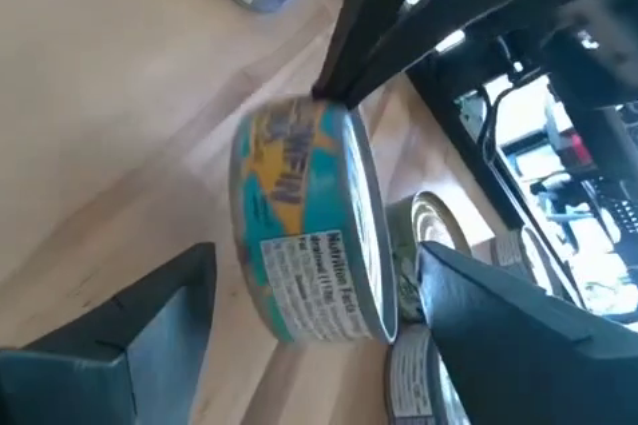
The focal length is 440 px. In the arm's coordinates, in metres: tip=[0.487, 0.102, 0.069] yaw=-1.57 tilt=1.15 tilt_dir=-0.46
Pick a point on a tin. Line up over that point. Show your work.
Tin: pixel (306, 239)
Where the gripper would land: (324, 260)
Error right in the picture ≈ -0.005 m
Error up in the picture ≈ 0.004 m
Picture right, in the arm's axes = (cos(yaw), sin(yaw)) = (cos(-1.57), sin(-1.57)) = (0.001, -1.000)
Picture up, in the arm's axes = (-sin(yaw), cos(yaw)) = (1.000, 0.001)
Move = error right × picture right + error up × picture up = -0.005 × (0.001, -1.000) + 0.004 × (1.000, 0.001) = (0.004, 0.005) m
Target = tip + move = (0.487, 0.102) + (0.004, 0.005) = (0.491, 0.107) m
Length of the move = √(0.004² + 0.005²) = 0.006 m
Already lined up (within 0.02 m)? 0.006 < 0.02, so yes
